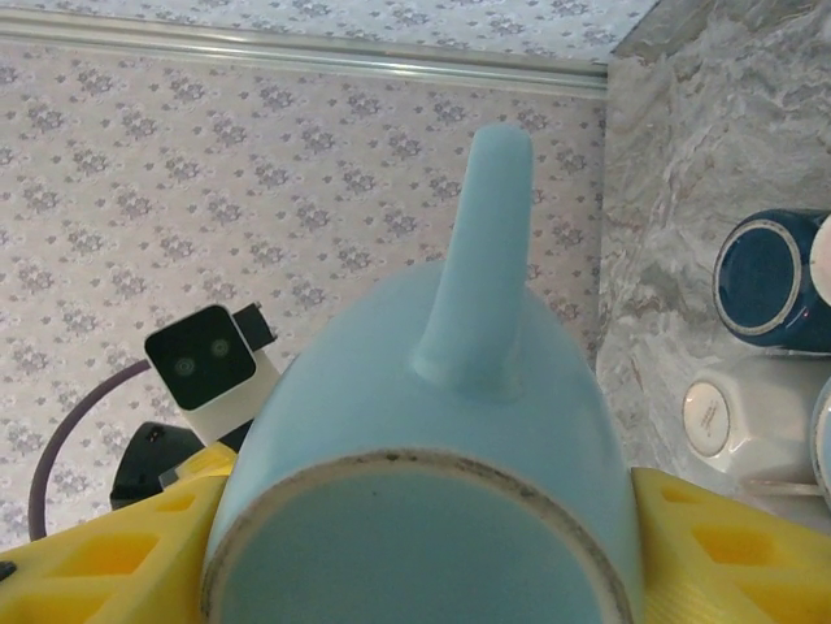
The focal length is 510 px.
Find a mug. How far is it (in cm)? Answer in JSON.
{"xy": [769, 302], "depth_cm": 29.4}
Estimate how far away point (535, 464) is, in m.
0.066
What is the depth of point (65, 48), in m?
0.725
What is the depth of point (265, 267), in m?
0.745
